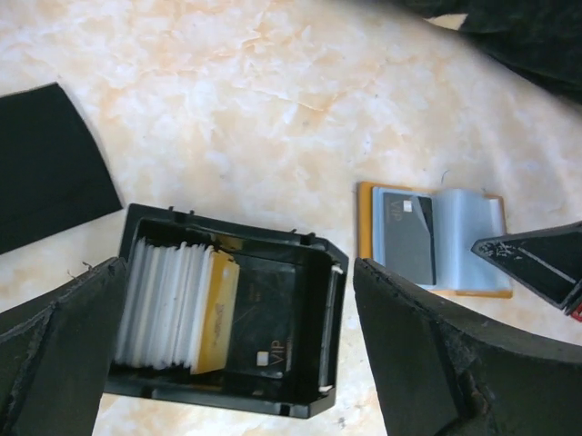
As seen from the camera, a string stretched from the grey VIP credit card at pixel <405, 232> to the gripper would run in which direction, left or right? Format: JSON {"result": "left"}
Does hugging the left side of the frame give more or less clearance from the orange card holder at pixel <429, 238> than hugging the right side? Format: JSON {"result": "more"}
